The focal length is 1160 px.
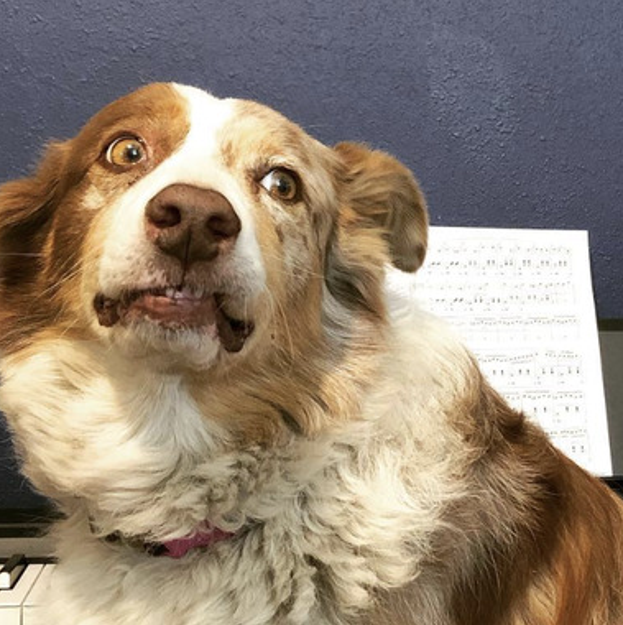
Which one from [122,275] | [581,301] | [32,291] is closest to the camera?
[122,275]

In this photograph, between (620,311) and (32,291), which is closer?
(32,291)

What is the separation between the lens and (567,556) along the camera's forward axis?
120 centimetres

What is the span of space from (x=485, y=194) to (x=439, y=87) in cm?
21

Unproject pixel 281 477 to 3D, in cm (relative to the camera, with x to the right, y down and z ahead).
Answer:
(-3, 16, 114)

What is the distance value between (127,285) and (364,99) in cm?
112

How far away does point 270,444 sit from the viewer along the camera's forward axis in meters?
1.14

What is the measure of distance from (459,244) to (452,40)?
0.46 metres

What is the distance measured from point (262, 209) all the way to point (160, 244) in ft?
0.50

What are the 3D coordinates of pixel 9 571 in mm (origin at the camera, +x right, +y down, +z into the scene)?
(-369, 318, 1445)

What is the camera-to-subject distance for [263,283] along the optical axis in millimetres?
1109

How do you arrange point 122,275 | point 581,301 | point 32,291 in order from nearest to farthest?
point 122,275 < point 32,291 < point 581,301

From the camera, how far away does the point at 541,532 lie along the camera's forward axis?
1201 millimetres

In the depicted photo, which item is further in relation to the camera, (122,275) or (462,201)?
(462,201)

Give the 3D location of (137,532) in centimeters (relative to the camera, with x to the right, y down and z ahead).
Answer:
(-17, 22, 115)

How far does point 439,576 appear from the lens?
114cm

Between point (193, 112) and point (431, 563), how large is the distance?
503mm

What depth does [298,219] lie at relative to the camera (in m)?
1.20

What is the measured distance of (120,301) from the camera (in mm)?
1089

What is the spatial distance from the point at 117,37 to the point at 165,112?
0.95 meters

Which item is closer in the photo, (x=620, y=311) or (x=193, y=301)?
(x=193, y=301)

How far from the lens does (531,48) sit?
211 cm

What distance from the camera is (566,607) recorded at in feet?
3.86
